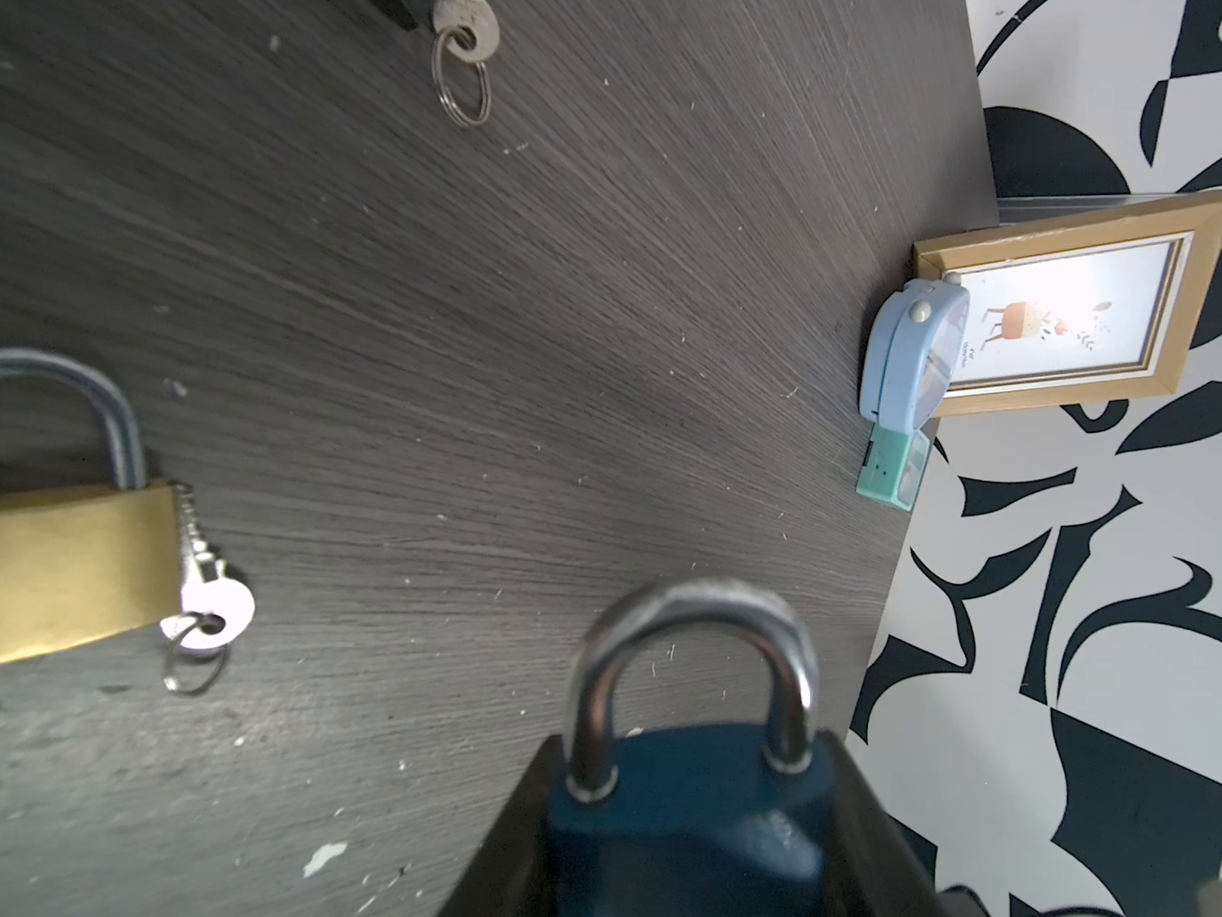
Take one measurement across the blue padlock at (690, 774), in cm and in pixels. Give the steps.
True span ≈ 3.7 cm
Opposite edges: (562, 774), (832, 774)
Span in the image = 832 − 562 = 270 px
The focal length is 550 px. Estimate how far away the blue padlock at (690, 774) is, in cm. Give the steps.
Distance from the camera = focal length × true span / span in the image = 550 × 3.7 / 270 = 7.5 cm
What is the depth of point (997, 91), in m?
0.52
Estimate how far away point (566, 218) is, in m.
0.18
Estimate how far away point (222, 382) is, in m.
0.12
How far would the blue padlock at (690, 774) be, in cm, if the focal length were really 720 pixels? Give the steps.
Distance from the camera = focal length × true span / span in the image = 720 × 3.7 / 270 = 9.9 cm
